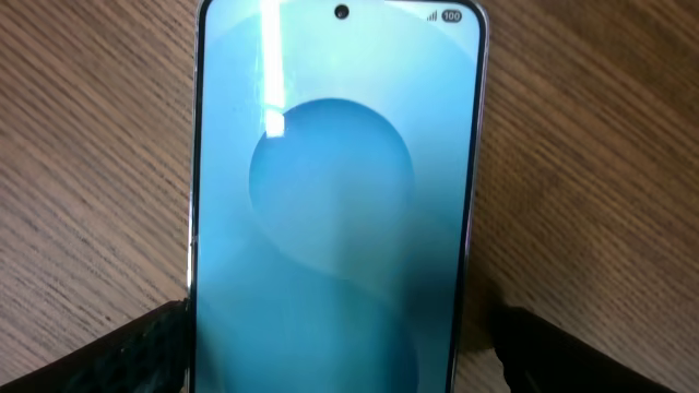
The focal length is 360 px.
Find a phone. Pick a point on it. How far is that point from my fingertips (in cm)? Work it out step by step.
Where the fingertips would meet: pixel (346, 322), depth ≈ 9.5 cm
Phone: pixel (339, 96), depth ≈ 8.8 cm
Ahead = object depth − fingertip depth = 8.8 − 9.5 = -0.7 cm
Right of the fingertips ≈ -0.2 cm
Down from the fingertips ≈ -5.9 cm
Straight-line distance = √(ahead² + right² + down²) = √((-0.7)² + (-0.2)² + (-5.9)²) = 5.9 cm
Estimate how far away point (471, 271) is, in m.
0.101
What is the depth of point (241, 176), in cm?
9.0
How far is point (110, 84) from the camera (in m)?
0.096
